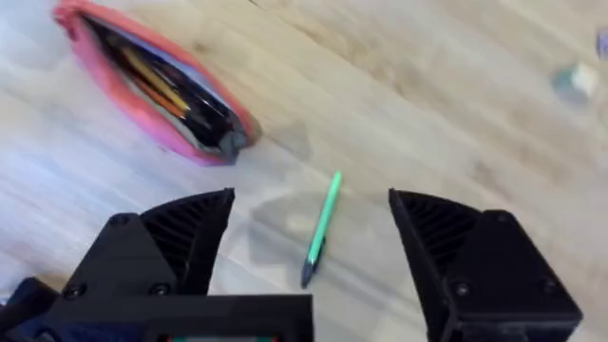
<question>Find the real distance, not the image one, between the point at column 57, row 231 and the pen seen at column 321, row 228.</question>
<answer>Roughly 30.5cm.</answer>
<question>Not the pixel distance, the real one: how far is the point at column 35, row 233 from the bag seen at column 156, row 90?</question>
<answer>Roughly 21.7cm.</answer>
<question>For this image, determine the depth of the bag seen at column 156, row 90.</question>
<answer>Roughly 38.1cm.</answer>
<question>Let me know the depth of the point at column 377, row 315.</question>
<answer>Roughly 42.1cm.</answer>
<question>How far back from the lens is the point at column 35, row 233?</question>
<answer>Roughly 39.7cm.</answer>
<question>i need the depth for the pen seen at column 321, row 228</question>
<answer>Roughly 41.4cm.</answer>
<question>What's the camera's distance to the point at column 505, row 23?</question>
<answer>Roughly 45.6cm.</answer>
